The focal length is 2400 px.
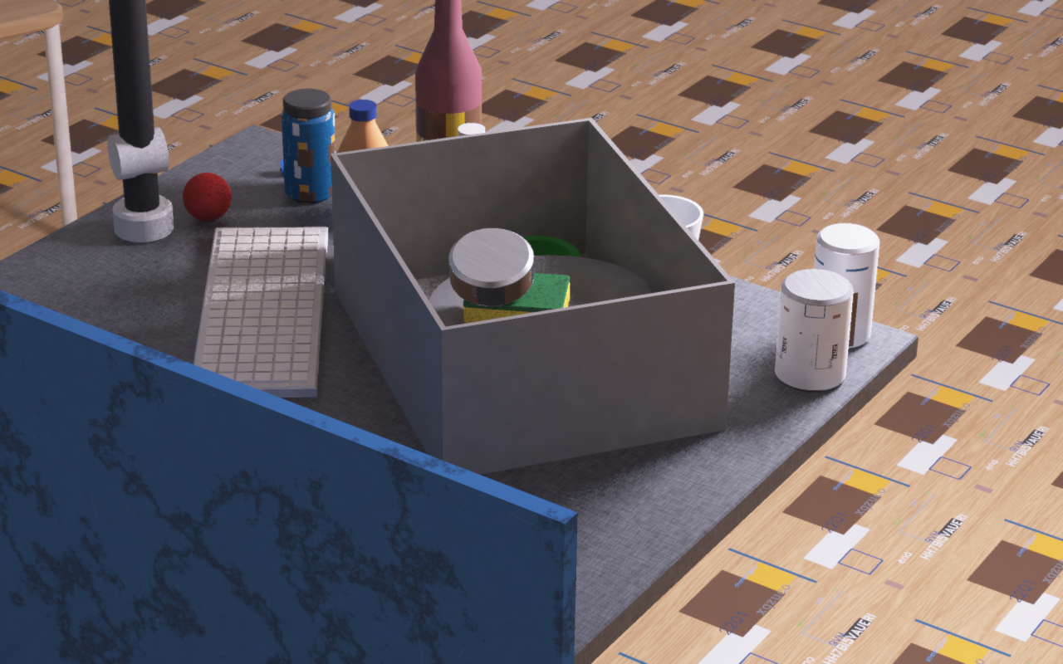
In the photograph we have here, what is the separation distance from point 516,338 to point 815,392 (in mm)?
374

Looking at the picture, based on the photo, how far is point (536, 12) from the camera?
214.01 inches

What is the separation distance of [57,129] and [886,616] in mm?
1789

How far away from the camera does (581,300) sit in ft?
8.161

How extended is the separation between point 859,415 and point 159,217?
1.567 m

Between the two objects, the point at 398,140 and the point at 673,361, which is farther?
the point at 398,140

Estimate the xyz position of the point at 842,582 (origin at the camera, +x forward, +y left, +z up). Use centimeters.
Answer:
(354.9, -46.0, -37.0)

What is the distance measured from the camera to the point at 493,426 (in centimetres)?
232.9

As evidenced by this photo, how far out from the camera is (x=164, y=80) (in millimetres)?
5087

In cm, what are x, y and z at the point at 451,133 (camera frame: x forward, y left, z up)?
(273.3, 9.1, 22.7)

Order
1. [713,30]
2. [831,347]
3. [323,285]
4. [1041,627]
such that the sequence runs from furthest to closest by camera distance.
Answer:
[713,30], [1041,627], [323,285], [831,347]

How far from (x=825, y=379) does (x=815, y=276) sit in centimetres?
10.7

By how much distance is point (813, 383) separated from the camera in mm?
2483

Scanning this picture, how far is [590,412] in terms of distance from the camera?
7.741ft

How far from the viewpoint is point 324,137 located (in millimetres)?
2811

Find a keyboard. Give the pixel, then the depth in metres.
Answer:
(265, 308), 2.599 metres

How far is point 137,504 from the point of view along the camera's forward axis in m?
2.311

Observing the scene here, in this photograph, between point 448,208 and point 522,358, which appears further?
point 448,208
